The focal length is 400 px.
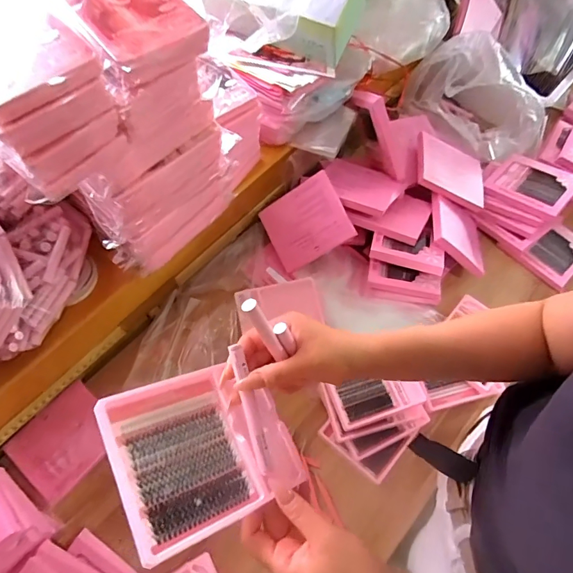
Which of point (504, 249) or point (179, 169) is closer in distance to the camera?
point (179, 169)

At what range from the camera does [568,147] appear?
3.081 ft

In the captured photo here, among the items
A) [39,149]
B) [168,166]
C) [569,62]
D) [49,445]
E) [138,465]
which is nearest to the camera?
[138,465]

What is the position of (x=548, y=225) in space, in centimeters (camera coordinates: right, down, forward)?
(58.1, -13.1, 90.8)

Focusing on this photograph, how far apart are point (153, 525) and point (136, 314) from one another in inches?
20.61

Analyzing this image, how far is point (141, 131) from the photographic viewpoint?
47.9cm

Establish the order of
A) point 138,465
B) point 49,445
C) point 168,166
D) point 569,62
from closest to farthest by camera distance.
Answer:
1. point 138,465
2. point 168,166
3. point 49,445
4. point 569,62

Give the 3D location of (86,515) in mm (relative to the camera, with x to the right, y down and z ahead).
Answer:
(-336, 387, 652)

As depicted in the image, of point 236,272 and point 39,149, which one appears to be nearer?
point 39,149

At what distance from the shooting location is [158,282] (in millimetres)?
795

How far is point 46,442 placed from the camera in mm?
687

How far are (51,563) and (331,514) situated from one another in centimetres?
44.2

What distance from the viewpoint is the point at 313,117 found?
82.4 cm

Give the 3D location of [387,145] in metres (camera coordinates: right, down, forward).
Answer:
(0.203, -0.281, 0.842)

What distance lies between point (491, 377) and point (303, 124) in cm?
59.4

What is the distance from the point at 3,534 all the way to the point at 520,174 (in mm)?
1102

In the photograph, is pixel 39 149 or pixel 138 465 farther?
pixel 39 149

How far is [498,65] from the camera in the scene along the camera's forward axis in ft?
2.94

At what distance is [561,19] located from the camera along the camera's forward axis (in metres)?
1.16

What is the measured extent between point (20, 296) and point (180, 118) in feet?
1.01

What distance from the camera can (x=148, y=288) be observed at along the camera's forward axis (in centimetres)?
77.9

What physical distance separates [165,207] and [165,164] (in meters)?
0.07

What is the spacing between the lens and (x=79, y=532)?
2.086 ft
